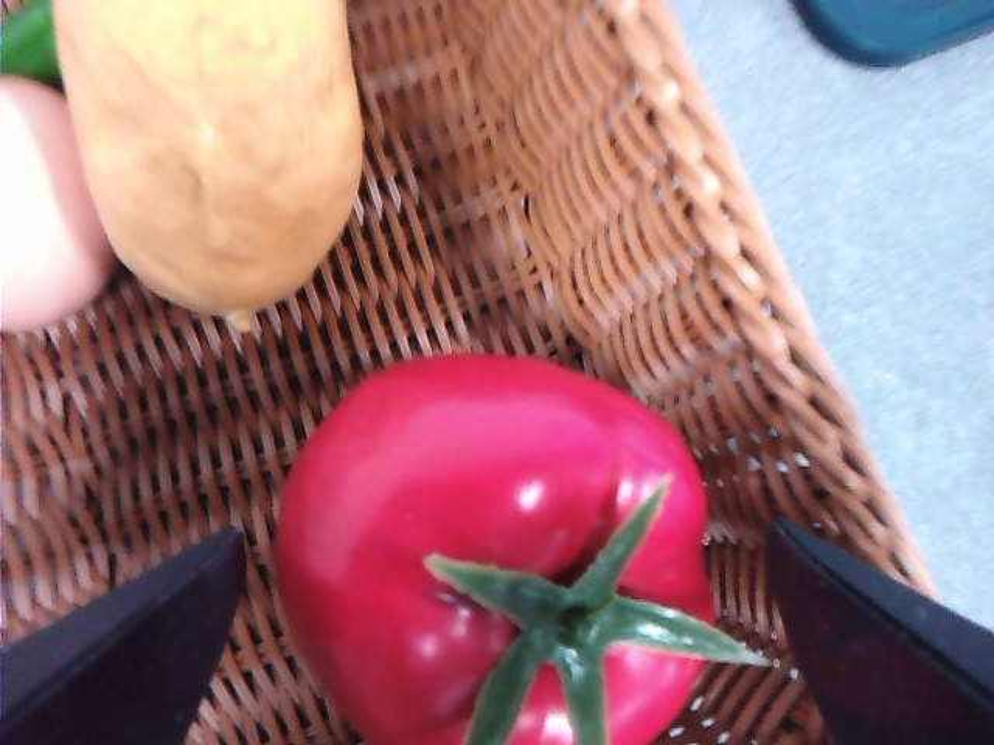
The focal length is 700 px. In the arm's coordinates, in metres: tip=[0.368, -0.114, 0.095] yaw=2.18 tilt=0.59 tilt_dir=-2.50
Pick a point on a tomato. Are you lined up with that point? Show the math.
Tomato: at (494, 461)
Where the gripper would land: (514, 542)
Offset right in the image ≈ -0.002 m
Offset up in the image ≈ 0.013 m
Image right, in the arm's axes = (cos(yaw), sin(yaw)) = (cos(2.18), sin(2.18)) = (-0.572, 0.820)
Image up, in the arm's axes = (-sin(yaw), cos(yaw)) = (-0.820, -0.572)
Move = offset right × image right + offset up × image up = -0.002 × (-0.572, 0.820) + 0.013 × (-0.820, -0.572) = (-0.010, -0.009) m
Goal = tip + move = (0.368, -0.114) + (-0.010, -0.009) = (0.358, -0.123) m
Distance to move = √((-0.010)² + (-0.009)²) = 0.013 m
Lined up (within 0.02 m)? 0.013 < 0.02, so yes
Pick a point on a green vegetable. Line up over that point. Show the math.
Green vegetable: at (28, 55)
Where the gripper would land: (514, 542)
Offset right in the image ≈ -0.117 m
Offset up in the image ≈ 0.115 m
Image right, in the arm's axes = (cos(yaw), sin(yaw)) = (cos(2.18), sin(2.18)) = (-0.572, 0.820)
Image up, in the arm's axes = (-sin(yaw), cos(yaw)) = (-0.820, -0.572)
Move = offset right × image right + offset up × image up = -0.117 × (-0.572, 0.820) + 0.115 × (-0.820, -0.572) = (-0.027, -0.162) m
Goal = tip + move = (0.368, -0.114) + (-0.027, -0.162) = (0.341, -0.276) m
Distance to move = √((-0.027)² + (-0.162)²) = 0.164 m
Lined up to begin with (within 0.02 m)? 0.164 ≥ 0.02, so no
